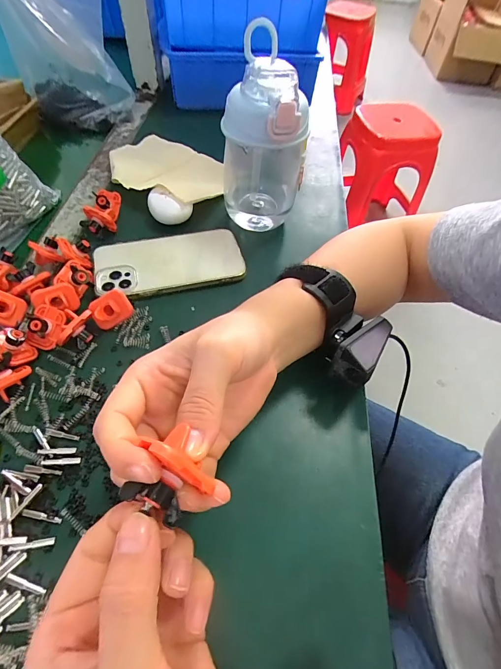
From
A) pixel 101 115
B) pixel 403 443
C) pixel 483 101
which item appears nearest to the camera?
pixel 403 443

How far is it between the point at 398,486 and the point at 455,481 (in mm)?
67

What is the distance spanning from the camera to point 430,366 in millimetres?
1154

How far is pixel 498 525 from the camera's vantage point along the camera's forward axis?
9.59 inches

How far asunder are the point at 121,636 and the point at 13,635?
142mm

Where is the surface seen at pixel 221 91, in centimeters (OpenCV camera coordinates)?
(-4.3, -35.7, 51.2)

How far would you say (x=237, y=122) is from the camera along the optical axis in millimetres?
299

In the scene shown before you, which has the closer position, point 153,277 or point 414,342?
point 153,277

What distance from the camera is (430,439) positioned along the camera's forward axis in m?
0.466

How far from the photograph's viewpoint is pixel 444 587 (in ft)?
1.130

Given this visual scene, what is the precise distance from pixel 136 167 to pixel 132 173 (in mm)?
19

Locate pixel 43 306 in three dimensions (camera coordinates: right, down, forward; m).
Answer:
(-0.175, -0.023, 0.293)

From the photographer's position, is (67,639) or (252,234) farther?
(252,234)

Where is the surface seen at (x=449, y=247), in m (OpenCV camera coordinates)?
(0.160, -0.070, 0.279)

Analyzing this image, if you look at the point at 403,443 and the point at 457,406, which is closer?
the point at 403,443

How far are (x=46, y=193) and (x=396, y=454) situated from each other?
527mm

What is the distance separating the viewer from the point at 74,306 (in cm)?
31.4

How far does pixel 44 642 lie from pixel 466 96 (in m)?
2.770

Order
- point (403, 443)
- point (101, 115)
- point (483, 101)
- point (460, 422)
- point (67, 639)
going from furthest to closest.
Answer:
point (483, 101)
point (460, 422)
point (101, 115)
point (403, 443)
point (67, 639)

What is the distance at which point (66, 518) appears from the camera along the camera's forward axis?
22.5 cm

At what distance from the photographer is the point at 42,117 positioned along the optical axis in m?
0.504

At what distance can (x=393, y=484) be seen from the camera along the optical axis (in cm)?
43.3

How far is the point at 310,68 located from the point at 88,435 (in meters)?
0.616
